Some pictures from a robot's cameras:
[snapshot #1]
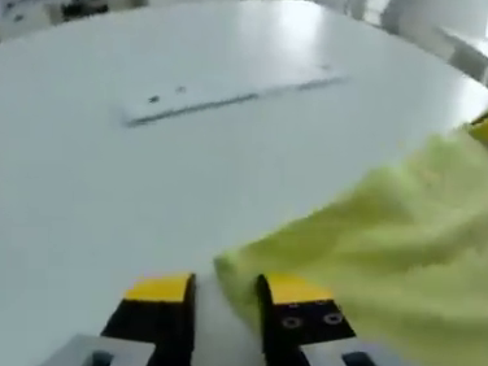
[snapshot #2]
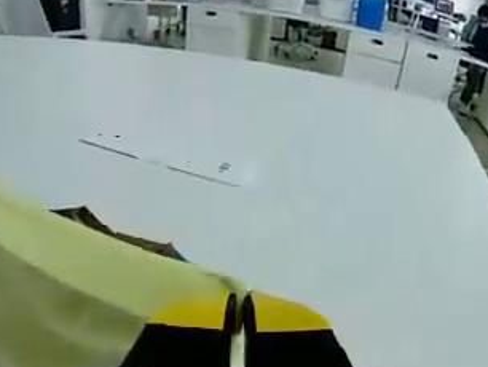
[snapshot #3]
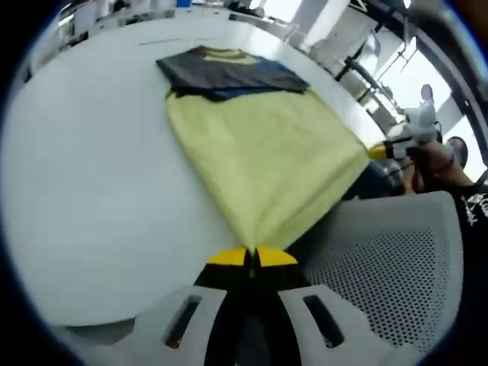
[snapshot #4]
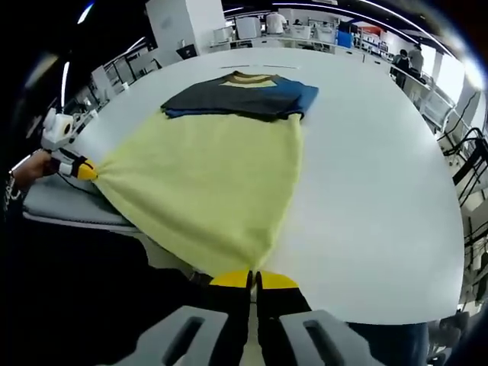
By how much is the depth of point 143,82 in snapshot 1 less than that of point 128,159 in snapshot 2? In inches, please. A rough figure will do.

9 inches

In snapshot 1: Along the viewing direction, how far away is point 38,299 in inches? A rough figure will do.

Approx. 4 inches

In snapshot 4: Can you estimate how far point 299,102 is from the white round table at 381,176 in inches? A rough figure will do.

Approx. 7 inches

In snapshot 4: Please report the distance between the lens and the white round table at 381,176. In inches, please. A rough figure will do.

Approx. 6 inches

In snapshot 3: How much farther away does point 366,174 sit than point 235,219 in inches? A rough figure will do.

Approx. 26 inches

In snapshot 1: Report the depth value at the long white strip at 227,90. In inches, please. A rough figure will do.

Approx. 10 inches

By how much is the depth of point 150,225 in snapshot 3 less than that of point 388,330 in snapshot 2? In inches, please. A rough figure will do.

7 inches

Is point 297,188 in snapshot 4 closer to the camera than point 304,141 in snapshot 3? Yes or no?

Yes

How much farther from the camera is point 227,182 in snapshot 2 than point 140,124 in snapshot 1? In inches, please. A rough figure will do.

11 inches

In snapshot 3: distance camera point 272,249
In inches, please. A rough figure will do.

Approx. 4 inches

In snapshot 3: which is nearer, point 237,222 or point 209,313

Point 209,313

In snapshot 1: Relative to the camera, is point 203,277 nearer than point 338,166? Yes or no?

Yes

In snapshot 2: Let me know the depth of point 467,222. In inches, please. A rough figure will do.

Approx. 17 inches

